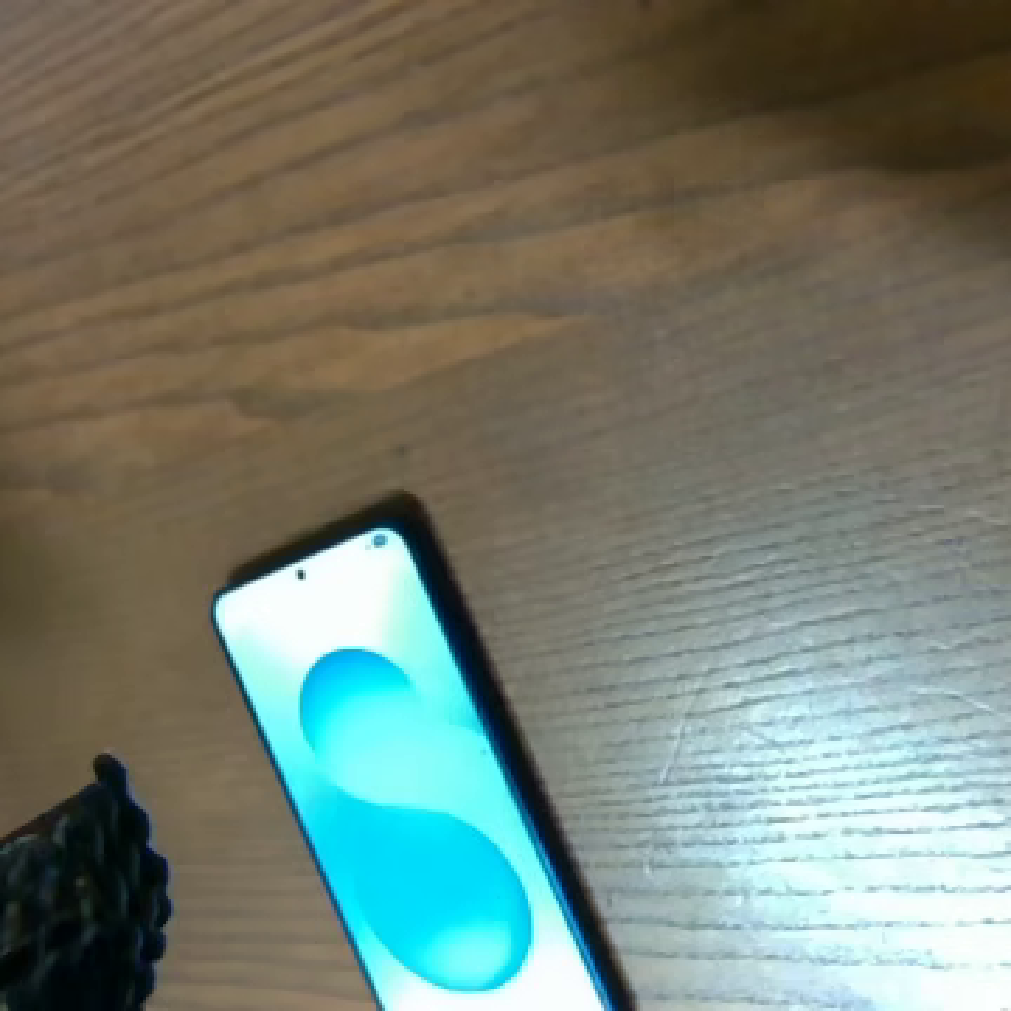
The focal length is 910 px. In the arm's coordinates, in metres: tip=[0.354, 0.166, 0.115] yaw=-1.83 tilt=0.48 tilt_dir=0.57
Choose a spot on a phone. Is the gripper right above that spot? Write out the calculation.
Phone: at (344, 627)
Going straight down, the gripper lands at: (770, 595)
Error right in the picture ~ -0.111 m
Error up in the picture ~ -0.017 m
Picture right, in the arm's axes = (cos(yaw), sin(yaw)) = (cos(-1.83), sin(-1.83)) = (-0.256, -0.967)
Picture up, in the arm's axes = (-sin(yaw), cos(yaw)) = (0.967, -0.256)
Move = error right * picture right + error up * picture up = -0.111 * (-0.256, -0.967) + (-0.017) * (0.967, -0.256) = (0.012, 0.112) m
Target = tip + move = (0.354, 0.166) + (0.012, 0.112) = (0.366, 0.278) m
Distance to move = sqrt(0.012**2 + 0.112**2) = 0.113 m
Lined up (within 0.02 m)? 0.113 >= 0.02, so no
